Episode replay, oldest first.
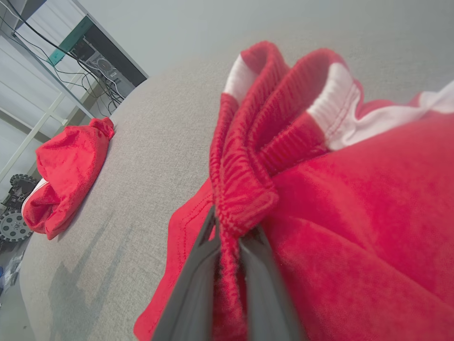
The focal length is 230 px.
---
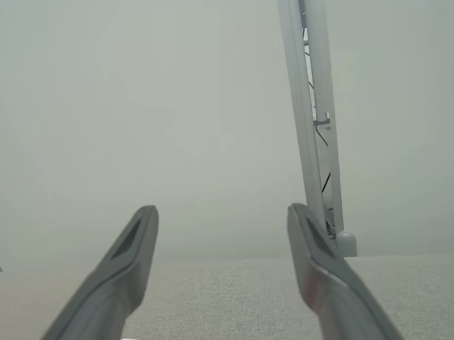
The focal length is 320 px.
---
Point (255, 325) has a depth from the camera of 31.8 cm.
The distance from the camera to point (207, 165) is 71.2 cm.
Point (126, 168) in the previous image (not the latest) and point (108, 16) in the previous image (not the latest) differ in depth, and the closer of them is point (126, 168) in the previous image (not the latest).
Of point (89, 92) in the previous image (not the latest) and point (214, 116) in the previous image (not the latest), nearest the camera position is point (214, 116) in the previous image (not the latest).
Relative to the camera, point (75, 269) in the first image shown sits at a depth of 23.9 cm.
